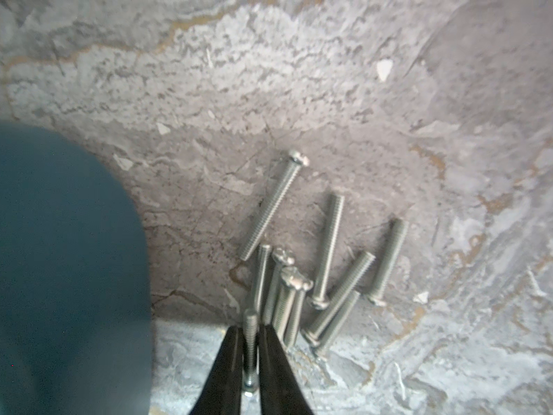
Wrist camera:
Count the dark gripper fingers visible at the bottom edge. two
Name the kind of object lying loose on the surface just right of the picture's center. a metal screw
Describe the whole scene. A loose cluster of silver screws lies on a mottled grey, stone-like surface with brownish streaks. Dark gripper fingers reach in from the bottom edge around one of the screws, and a large, smooth dark teal shape with a rounded corner fills the lower left.
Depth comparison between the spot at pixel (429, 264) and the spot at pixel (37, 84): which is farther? The spot at pixel (429, 264).
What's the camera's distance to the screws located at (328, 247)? Roughly 9.3 centimeters.
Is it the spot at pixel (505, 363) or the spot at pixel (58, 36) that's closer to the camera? The spot at pixel (58, 36).
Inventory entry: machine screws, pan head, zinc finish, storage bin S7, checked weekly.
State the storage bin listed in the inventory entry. S7
